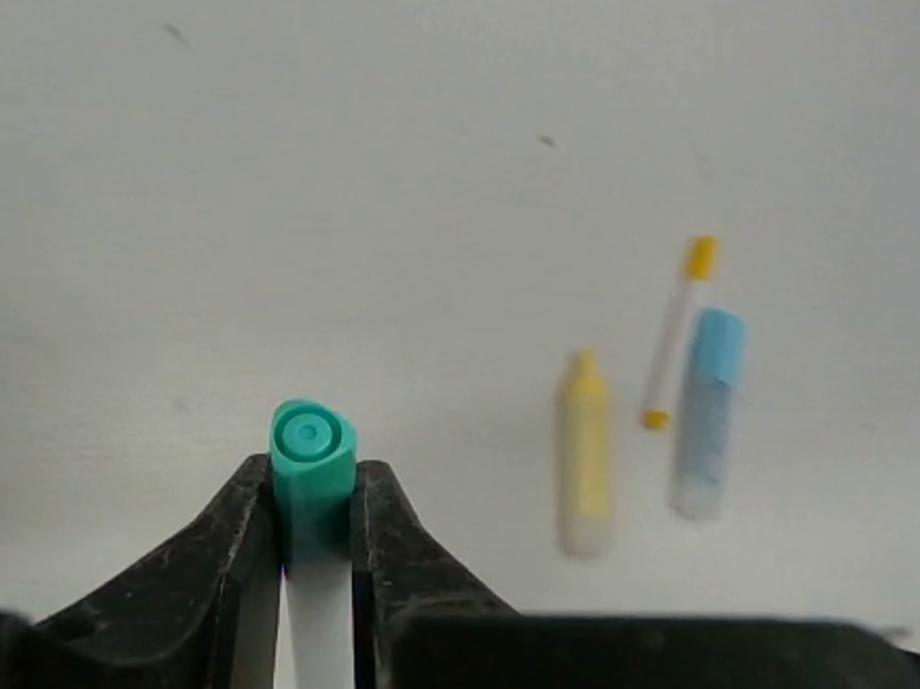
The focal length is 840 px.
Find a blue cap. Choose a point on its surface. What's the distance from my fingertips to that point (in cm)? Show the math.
Where the fingertips would meet: at (320, 479), depth ≈ 14.9 cm
Blue cap: at (717, 350), depth ≈ 45.5 cm
Ahead = object depth - fingertip depth = 45.5 - 14.9 = 30.6 cm
Right of the fingertips ≈ 20.6 cm
Down from the fingertips ≈ -3.6 cm
Straight-line distance = sqrt(ahead^2 + right^2 + down^2) = sqrt(30.6^2 + 20.6^2 + (-3.6)^2) = 37.1 cm
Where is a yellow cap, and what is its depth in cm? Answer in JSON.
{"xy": [698, 270], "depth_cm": 47.9}
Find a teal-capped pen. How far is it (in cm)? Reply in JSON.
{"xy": [312, 442], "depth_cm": 12.4}
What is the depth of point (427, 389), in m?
0.405
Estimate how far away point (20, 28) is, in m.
0.367
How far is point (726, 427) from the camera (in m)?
0.454
